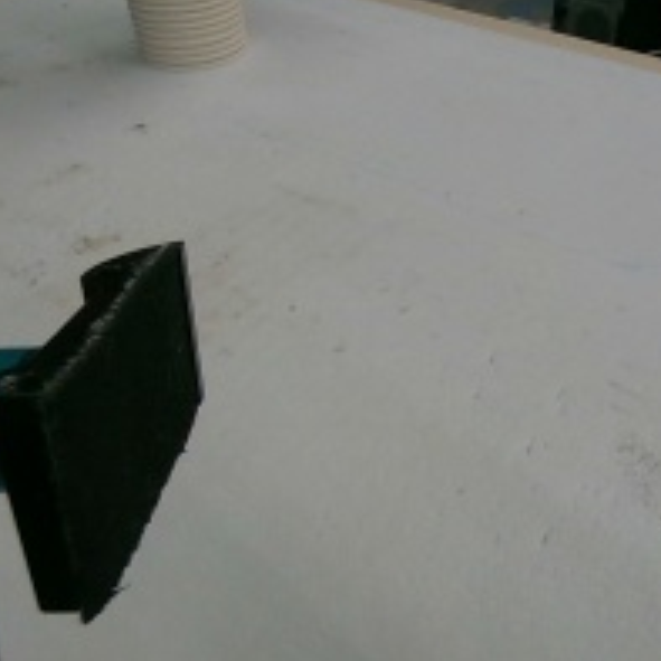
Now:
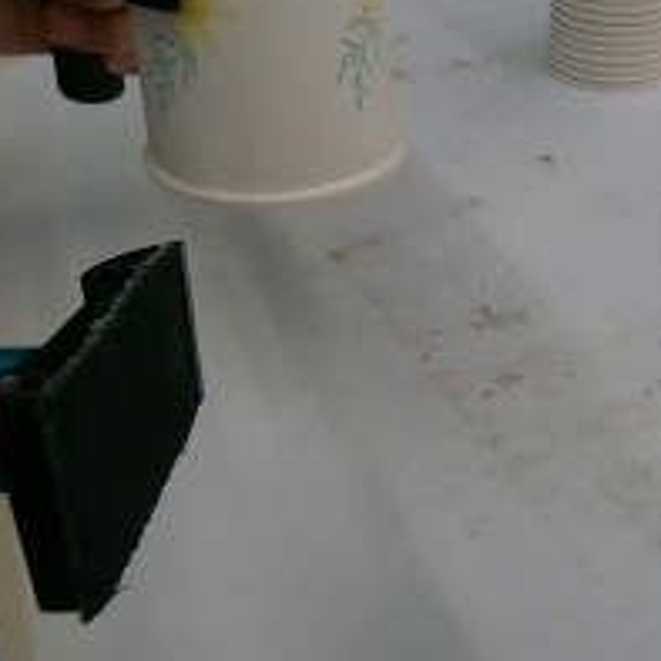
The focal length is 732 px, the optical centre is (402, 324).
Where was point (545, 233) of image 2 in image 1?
[137, 177]
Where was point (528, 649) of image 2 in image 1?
hidden
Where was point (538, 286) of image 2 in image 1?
[130, 214]
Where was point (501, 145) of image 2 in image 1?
[99, 122]
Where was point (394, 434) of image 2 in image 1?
[5, 339]
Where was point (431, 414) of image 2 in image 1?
[38, 318]
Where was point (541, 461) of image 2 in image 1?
hidden
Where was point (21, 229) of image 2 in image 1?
out of view
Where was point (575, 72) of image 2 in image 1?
[162, 58]
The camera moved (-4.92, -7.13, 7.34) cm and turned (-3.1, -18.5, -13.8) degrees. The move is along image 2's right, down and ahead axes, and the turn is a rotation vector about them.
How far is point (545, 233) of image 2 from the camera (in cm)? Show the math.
Same point in image 1: (137, 177)
Lens distortion: small
Without the rotation = (137, 177) rotated by (3.1, 18.5, 13.8) degrees = (425, 115)
Disparity in x = 425 − 545 = -120 px
Pixels from centre = 425 − 402 = 23 px
Depth = (focal length × move right − pixels from centre × move ahead) ÷ disparity = (732 × (-4.92) − 23 × 7.34) ÷ (-120) = (-3601.44 − 168.82) ÷ (-120) = -3770.26 ÷ (-120) = 31.4 cm
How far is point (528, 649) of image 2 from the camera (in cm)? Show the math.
Same point in image 1: hidden, so can't triangulate
Depth by eye ≈ 18.6 cm
